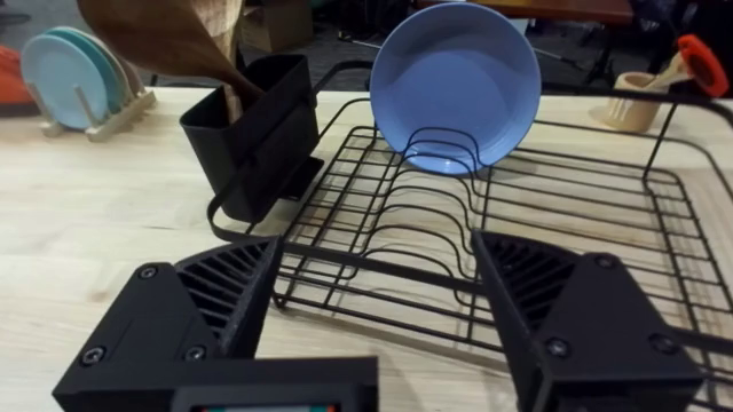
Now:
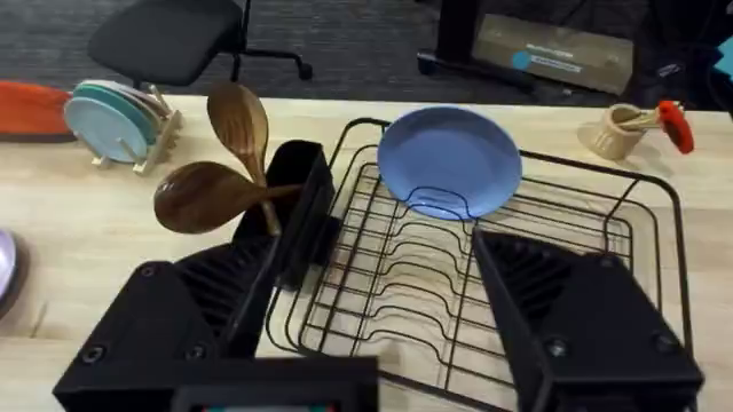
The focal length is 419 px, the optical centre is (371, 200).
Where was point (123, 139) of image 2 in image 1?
[80, 86]
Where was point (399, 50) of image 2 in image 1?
hidden
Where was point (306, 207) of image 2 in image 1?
[282, 109]
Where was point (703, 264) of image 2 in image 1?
out of view
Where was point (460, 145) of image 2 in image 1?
[465, 72]
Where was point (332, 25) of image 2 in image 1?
hidden
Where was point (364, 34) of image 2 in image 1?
hidden
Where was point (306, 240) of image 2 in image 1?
[278, 155]
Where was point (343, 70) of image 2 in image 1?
hidden
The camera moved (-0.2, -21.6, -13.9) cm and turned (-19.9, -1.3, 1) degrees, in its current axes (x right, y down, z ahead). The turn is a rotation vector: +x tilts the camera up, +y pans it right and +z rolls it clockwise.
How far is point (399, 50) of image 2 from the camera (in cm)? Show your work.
Match in image 1: hidden, so can't triangulate
Estimated depth ~ 211.6 cm
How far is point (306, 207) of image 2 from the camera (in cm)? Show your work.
Match in image 1: (282, 109)
Lens distortion: small
Corrected for the turn = (282, 109) rotated by (19.9, 1.3, -1) degrees = (276, -61)
Shift in y = -61 - 207 = -268 px
Pixels from centre = -61 - 200 = -261 px
Depth = (focal length * move down - pixels from centre * move ahead) / shift = (419 * (-21.6) - (-261) * (-13.9)) / (-268) = (-9050.4 - 3627.9) / (-268) = -12678.3 / (-268) = 47.3 cm
